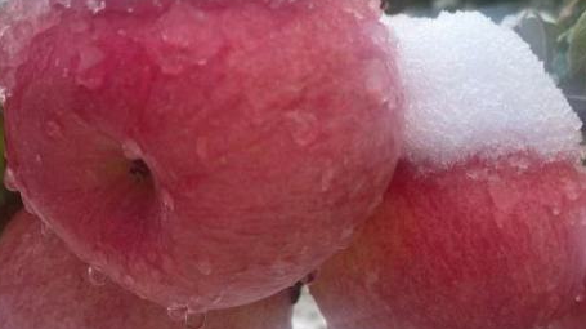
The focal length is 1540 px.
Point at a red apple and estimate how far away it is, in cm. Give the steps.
Pixel: (197, 130)
Opposite edges: (8, 115), (398, 146)
Apparent span = √((398 − 8)² + (146 − 115)²) = 391 px
Real span ≈ 8.3 cm
Distance from the camera = focal length × real span / apparent span = 1540 × 8.3 / 391 = 32.7 cm
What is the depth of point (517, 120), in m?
0.39
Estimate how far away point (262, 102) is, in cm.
32.0
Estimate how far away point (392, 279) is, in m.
0.38
